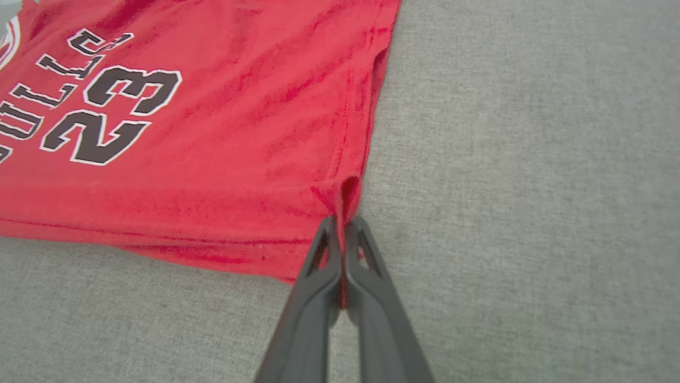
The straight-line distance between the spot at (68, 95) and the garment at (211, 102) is 0.132 metres.
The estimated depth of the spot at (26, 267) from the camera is 0.186 metres.
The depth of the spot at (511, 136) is 0.182 metres.
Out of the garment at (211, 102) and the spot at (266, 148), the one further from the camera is the garment at (211, 102).
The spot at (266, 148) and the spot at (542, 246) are 0.151 metres apart.
